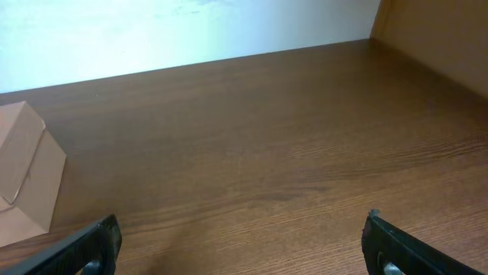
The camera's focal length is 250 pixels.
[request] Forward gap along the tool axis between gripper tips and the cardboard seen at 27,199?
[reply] 0.139 m.
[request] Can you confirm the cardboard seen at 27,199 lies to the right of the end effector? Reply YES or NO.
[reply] NO.
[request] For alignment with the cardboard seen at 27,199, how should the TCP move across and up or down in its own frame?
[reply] 0.232 m to the left and 0.101 m down.
